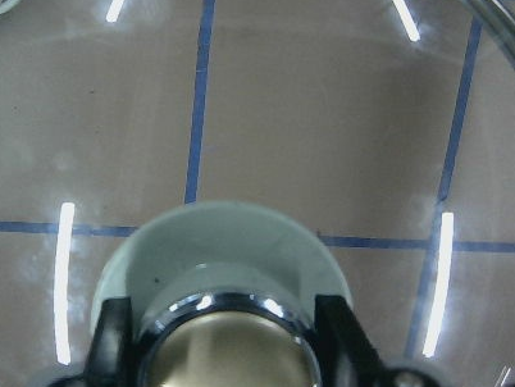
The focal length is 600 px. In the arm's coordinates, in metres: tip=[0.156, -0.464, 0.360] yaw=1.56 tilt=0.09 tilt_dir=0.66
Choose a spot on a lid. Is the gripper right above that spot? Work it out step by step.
Lid: pixel (270, 48)
Going straight down, the gripper lands at: (222, 329)
Gap right in the image ≈ 0.087 m
Gap up in the image ≈ 0.049 m
Image right, in the arm's axes = (cos(yaw), sin(yaw)) = (cos(1.56), sin(1.56)) = (0.011, 1.000)
Image up, in the arm's axes = (-sin(yaw), cos(yaw)) = (-1.000, 0.011)
Move = gap right · image right + gap up · image up = 0.087 · (0.011, 1.000) + 0.049 · (-1.000, 0.011) = (-0.048, 0.088) m
New position = tip + move = (0.156, -0.464) + (-0.048, 0.088) = (0.108, -0.376) m
Length of the move = √((-0.048)² + 0.088²) = 0.100 m
Lined up (within 0.02 m)? 0.100 ≥ 0.02, so no
